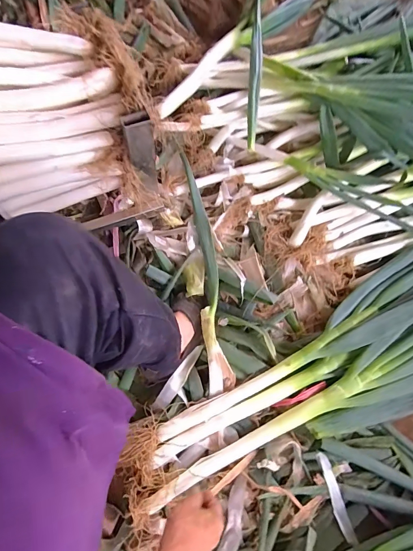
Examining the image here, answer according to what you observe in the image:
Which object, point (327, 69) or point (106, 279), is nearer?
point (106, 279)

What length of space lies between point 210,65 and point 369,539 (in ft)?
3.501

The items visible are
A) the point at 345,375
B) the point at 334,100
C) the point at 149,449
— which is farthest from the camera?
the point at 334,100

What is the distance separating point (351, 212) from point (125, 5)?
32.02 inches

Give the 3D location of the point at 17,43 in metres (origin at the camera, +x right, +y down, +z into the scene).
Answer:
(-0.284, -0.350, 0.495)

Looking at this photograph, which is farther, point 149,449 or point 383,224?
point 383,224

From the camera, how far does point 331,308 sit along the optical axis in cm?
69.0

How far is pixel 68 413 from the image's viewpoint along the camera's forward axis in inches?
9.67

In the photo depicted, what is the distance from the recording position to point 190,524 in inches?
16.57

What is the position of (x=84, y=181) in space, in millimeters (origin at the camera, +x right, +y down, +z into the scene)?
(-200, -154, 539)

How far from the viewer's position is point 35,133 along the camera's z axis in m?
0.463

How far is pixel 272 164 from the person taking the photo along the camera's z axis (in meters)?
0.794

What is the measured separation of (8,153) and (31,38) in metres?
0.195

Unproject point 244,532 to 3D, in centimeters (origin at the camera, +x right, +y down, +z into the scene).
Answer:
(6.3, 43.0, 55.0)

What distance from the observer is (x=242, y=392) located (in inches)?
24.25

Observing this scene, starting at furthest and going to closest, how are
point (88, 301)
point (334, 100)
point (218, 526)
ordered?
point (334, 100)
point (218, 526)
point (88, 301)

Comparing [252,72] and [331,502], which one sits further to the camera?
[252,72]

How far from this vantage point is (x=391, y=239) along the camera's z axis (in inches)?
29.85

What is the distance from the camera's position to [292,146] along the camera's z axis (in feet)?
2.757

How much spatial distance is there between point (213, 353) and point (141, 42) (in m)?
0.886

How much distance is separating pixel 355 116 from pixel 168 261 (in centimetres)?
52.5

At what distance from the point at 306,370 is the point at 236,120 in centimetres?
59.1

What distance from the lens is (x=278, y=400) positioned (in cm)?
62.0
